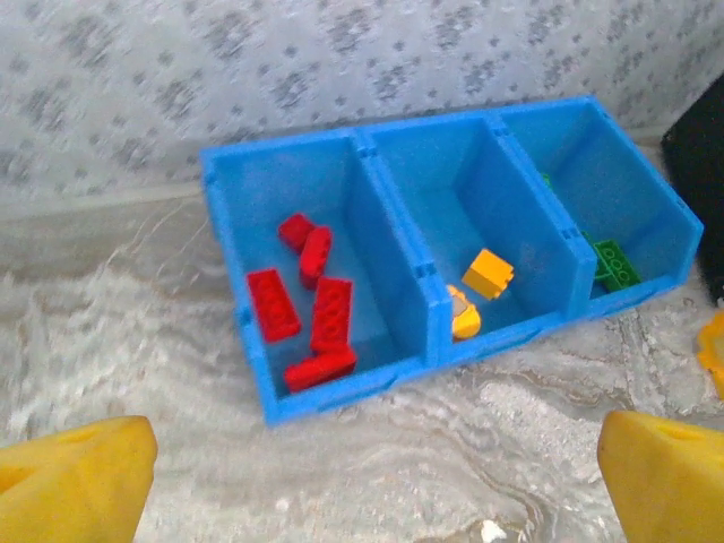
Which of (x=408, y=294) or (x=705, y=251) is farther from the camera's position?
(x=705, y=251)

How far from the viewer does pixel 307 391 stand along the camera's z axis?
360 millimetres

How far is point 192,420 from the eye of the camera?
387 millimetres

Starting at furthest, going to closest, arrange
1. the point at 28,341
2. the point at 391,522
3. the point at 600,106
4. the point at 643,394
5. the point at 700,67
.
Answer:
the point at 700,67
the point at 600,106
the point at 643,394
the point at 28,341
the point at 391,522

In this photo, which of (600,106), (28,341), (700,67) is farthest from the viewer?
(700,67)

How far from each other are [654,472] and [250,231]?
0.450 meters

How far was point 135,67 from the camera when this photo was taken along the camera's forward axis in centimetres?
40.2

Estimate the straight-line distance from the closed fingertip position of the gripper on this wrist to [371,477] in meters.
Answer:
0.326

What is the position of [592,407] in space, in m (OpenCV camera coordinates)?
(0.228, 0.138, 0.448)

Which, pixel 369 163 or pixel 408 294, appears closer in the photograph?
pixel 408 294

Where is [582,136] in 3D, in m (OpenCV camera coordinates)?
(0.269, -0.171, 0.554)

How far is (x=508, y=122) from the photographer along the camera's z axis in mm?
500

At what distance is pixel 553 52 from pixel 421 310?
1.283 ft

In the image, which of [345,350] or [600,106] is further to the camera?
[600,106]

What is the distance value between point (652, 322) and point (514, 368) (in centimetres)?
19.3

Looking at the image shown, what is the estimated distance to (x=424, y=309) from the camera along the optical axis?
1.181 feet

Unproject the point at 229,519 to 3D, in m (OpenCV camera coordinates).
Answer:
(-0.111, 0.199, 0.353)

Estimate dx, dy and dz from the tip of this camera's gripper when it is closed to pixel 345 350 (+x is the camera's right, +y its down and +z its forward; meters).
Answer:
(-0.021, 0.035, 0.305)

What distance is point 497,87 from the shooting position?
56.2cm

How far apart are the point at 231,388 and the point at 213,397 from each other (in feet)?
0.056

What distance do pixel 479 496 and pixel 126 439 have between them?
37.8 cm

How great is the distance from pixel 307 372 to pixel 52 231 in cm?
31.4

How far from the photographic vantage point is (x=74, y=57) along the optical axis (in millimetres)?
379

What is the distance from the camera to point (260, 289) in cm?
40.8

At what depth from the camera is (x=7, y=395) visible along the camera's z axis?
1.230ft

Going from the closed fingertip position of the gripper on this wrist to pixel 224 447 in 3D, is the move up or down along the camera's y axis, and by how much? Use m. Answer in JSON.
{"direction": "down", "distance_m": 0.116}

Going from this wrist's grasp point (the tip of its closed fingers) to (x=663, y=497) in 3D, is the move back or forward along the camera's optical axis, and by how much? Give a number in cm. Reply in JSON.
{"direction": "back", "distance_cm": 1.9}
